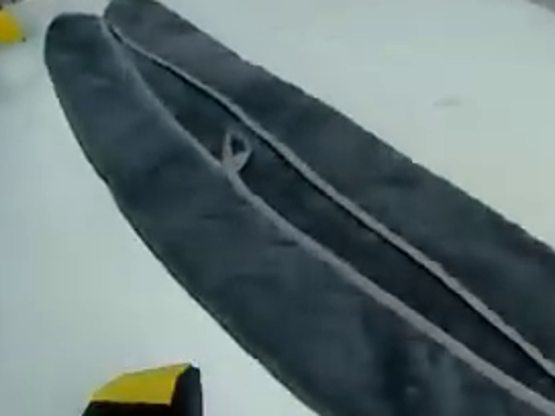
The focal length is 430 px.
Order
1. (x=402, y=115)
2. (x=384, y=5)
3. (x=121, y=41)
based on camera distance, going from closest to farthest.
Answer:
(x=402, y=115) < (x=121, y=41) < (x=384, y=5)

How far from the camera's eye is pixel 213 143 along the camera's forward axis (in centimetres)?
33.7

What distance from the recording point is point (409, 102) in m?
0.40

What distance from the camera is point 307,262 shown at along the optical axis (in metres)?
0.26

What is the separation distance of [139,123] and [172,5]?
0.998ft

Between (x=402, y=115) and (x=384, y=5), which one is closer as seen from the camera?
(x=402, y=115)

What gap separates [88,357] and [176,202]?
0.394 feet

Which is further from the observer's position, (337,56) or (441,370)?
(337,56)

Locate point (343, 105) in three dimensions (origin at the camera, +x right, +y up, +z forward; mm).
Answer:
(60, 95, 392)

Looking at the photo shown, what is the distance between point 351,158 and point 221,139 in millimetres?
105

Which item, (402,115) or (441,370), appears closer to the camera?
(441,370)

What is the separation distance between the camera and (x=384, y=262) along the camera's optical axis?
25.8cm

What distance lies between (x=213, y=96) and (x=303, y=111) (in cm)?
8.6

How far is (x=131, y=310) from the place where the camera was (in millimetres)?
240

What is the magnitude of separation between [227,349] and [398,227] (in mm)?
135

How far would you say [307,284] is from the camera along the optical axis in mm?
248

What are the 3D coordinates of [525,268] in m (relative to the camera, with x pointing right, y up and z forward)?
(0.157, -0.042, 0.244)

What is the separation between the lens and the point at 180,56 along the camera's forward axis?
1.412 ft

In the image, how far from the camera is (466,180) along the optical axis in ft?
1.05

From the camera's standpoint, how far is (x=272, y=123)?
34.8 cm

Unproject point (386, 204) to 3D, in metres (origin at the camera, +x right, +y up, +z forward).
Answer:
(0.074, 0.002, 0.286)

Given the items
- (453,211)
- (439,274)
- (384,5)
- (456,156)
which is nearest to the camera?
(439,274)

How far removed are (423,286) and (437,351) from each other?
0.04 metres
